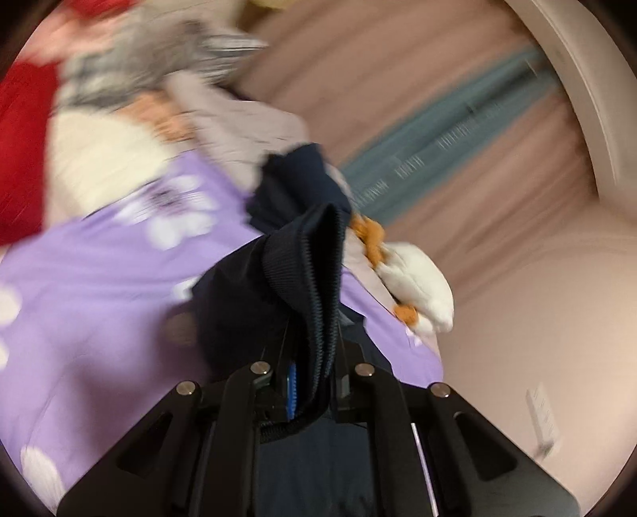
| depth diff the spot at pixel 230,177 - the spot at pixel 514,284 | -68.3 centimetres. |
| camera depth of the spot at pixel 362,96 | 107.8 centimetres. |
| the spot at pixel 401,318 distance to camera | 93.0 centimetres. |
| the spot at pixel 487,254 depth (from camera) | 141.0 centimetres. |
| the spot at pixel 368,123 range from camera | 115.6 centimetres. |
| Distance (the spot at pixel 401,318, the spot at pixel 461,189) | 89.1 centimetres. |
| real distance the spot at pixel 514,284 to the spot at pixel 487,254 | 30.9 centimetres. |
